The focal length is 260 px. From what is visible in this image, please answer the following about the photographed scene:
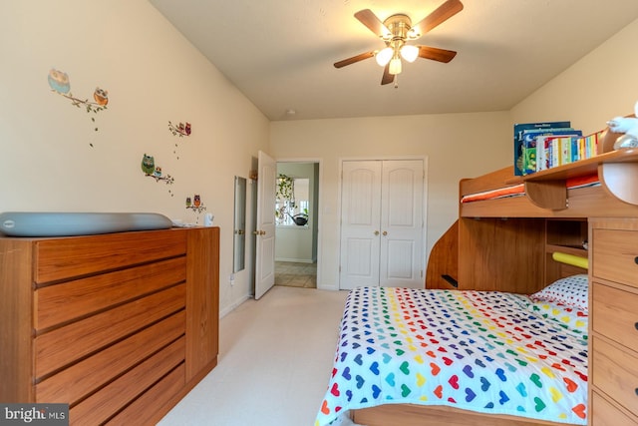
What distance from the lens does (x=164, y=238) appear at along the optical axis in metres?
1.42

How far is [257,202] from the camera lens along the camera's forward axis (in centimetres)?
332

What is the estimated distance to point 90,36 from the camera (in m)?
1.40

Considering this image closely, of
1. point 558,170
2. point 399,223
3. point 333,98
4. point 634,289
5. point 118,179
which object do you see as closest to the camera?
point 634,289

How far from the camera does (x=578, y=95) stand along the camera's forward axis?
237cm

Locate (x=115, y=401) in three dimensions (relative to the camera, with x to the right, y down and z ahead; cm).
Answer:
(-91, 84, 115)

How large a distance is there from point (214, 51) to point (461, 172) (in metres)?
3.32

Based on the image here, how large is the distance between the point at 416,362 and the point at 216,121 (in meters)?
2.62

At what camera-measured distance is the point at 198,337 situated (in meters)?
1.71

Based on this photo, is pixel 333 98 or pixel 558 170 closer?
pixel 558 170

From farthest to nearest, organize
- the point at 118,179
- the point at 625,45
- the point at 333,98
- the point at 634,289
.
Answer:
the point at 333,98 → the point at 625,45 → the point at 118,179 → the point at 634,289

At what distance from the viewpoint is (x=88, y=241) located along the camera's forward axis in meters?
1.03

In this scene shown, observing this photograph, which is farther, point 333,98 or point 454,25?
point 333,98

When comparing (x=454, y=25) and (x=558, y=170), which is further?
(x=454, y=25)

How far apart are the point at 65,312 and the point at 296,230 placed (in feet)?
16.9

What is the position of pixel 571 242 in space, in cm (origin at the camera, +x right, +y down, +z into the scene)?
(226, 27, 230)

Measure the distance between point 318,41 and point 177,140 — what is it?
1.41 metres

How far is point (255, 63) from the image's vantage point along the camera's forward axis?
2471 millimetres

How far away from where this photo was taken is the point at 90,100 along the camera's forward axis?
1.41 metres

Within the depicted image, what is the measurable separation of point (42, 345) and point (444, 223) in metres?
3.87

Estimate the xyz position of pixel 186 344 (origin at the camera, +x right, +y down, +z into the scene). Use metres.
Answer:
(-0.82, 0.82, 1.60)

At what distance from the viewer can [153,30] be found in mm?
1814

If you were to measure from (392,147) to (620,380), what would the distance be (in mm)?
3233
